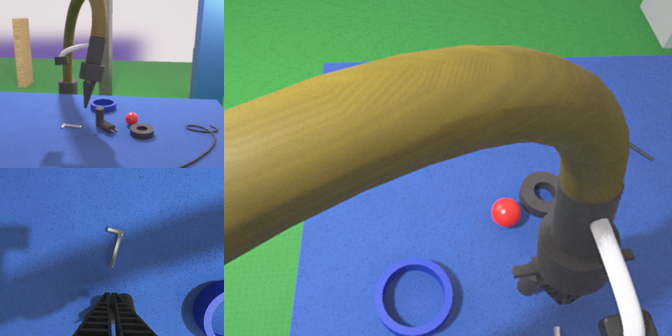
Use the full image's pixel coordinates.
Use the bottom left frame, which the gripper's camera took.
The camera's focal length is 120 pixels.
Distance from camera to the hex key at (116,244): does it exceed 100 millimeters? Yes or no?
Yes

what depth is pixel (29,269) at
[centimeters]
20.4

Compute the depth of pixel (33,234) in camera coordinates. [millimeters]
195

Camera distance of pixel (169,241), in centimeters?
18.5

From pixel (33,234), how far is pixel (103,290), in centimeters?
15.0

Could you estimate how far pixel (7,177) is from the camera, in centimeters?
18.3

